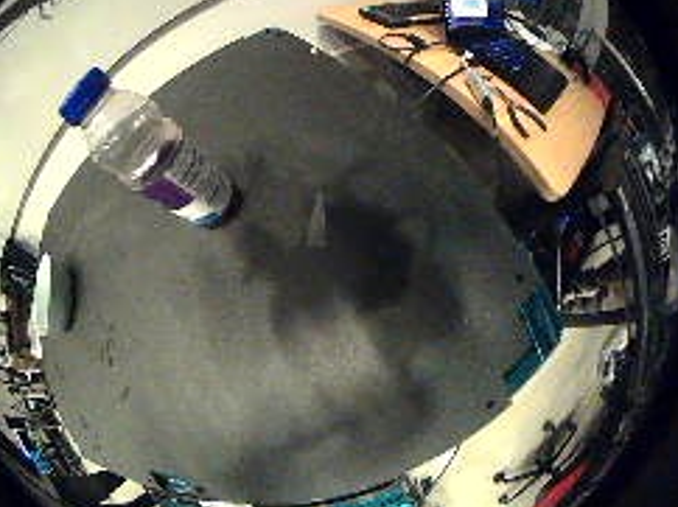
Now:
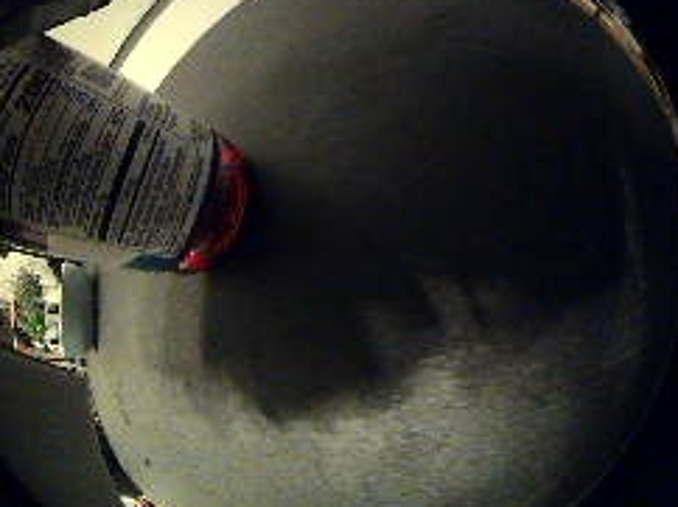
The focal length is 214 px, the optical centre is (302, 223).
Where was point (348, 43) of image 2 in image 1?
[250, 146]
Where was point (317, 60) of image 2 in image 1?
[237, 152]
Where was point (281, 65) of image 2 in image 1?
[222, 149]
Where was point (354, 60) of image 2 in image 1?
[249, 156]
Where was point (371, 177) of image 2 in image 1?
[247, 201]
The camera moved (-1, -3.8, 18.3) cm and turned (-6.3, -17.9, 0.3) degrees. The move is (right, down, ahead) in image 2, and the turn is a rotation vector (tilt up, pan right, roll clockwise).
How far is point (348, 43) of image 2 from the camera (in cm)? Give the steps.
Match in image 1: (250, 146)
Lens distortion: too large to triangulate
Estimated depth ≈ 9.6 cm
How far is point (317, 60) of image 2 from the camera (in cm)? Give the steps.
Match in image 1: (237, 152)
Lens distortion: too large to triangulate
Estimated depth ≈ 10.4 cm
